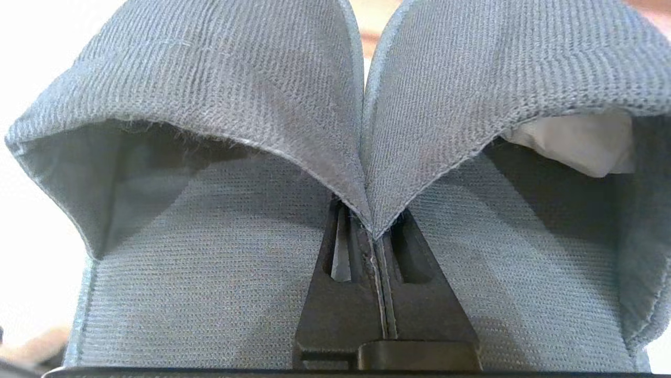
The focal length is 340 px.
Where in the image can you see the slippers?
(210, 104)

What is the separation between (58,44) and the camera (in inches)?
21.06

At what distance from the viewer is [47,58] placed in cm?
53.6
